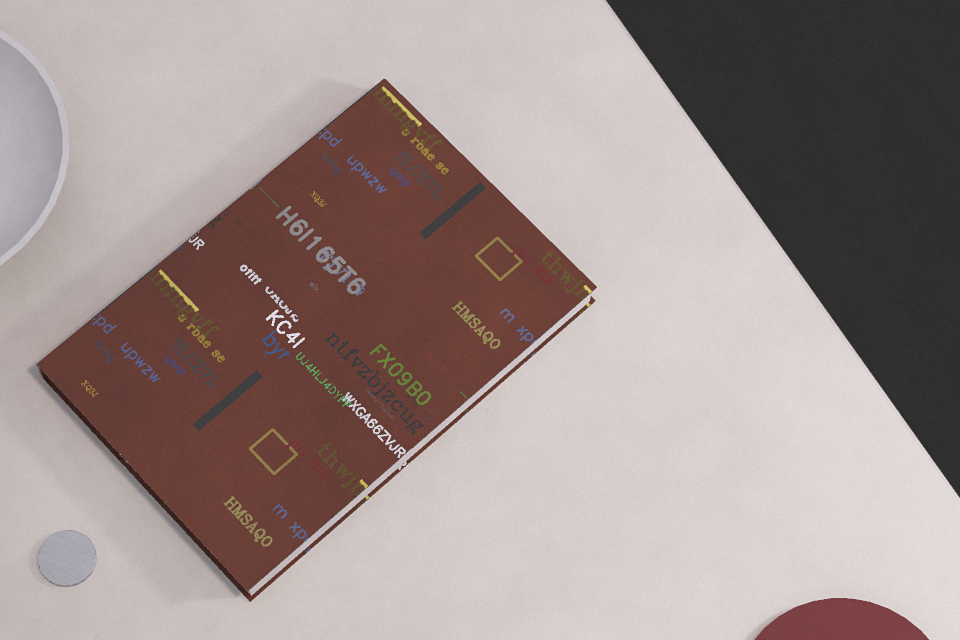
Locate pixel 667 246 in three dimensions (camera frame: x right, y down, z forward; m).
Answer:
(0.082, -0.032, 1.223)

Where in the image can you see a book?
[317,337]

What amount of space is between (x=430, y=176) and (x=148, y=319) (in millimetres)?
138

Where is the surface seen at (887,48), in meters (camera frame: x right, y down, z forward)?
(0.246, -0.164, 1.685)

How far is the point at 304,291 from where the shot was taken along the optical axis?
1.197 metres

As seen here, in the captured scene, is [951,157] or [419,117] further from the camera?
[951,157]

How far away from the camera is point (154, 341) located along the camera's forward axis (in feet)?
3.898

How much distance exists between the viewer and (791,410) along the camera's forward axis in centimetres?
119.5

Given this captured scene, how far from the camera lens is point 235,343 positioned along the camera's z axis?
1.188 m

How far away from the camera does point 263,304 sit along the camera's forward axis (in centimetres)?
119.5

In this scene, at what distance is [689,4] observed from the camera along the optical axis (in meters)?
1.968

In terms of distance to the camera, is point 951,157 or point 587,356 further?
point 951,157

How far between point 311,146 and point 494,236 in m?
0.091

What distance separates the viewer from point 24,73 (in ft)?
4.024

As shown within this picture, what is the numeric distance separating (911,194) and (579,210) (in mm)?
591

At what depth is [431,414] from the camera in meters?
1.177

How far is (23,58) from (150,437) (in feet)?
0.598

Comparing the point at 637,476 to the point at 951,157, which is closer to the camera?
the point at 637,476
